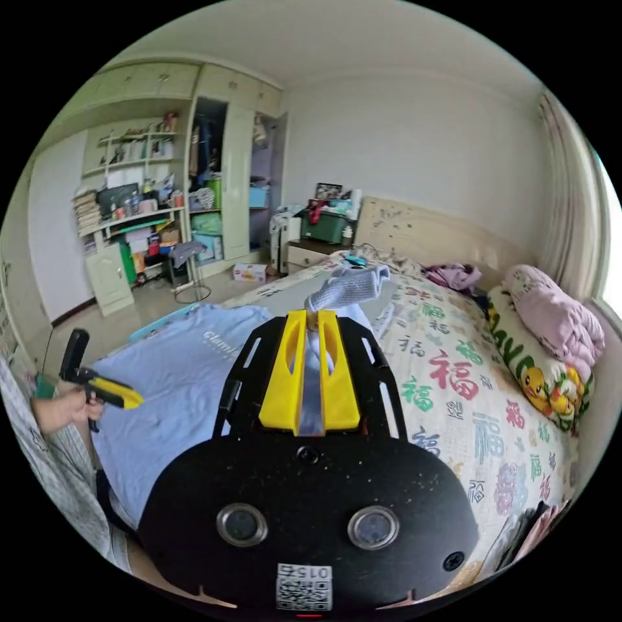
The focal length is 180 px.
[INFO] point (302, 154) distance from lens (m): 2.2
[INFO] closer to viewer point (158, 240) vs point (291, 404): point (291, 404)
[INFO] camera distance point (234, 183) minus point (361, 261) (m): 0.5
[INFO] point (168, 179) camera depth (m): 1.8
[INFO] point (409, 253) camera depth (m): 2.0
